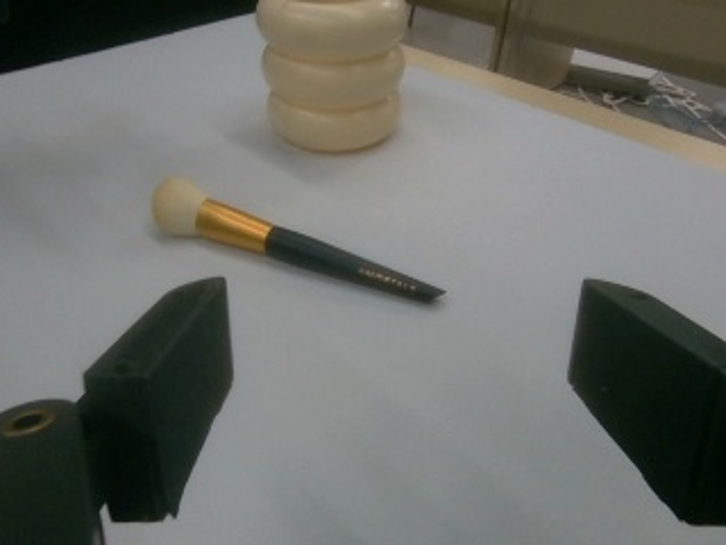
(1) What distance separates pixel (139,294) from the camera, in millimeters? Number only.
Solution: 256
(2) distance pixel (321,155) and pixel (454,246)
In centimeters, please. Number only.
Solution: 13.4
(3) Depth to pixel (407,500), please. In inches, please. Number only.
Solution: 7.1
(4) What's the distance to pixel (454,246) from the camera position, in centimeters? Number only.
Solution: 29.0
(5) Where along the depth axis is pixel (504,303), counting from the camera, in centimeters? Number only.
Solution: 25.7
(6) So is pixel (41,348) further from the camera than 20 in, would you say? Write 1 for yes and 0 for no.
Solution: 0
